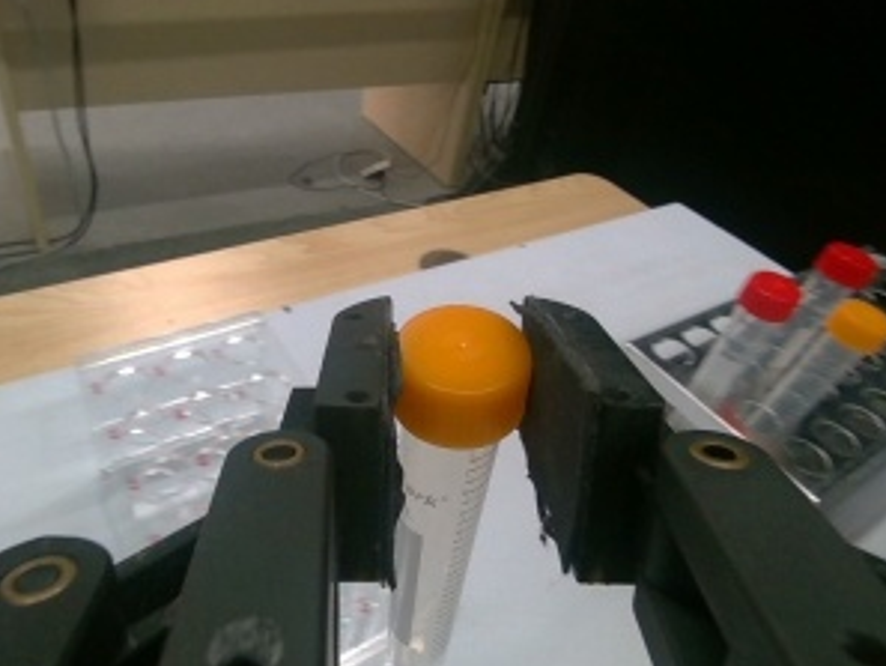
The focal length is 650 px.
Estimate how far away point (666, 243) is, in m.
0.54
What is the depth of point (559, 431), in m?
0.09
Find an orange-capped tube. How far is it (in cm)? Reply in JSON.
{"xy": [463, 347], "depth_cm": 9.9}
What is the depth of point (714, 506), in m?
0.06
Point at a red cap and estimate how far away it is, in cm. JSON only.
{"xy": [771, 294], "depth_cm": 24.9}
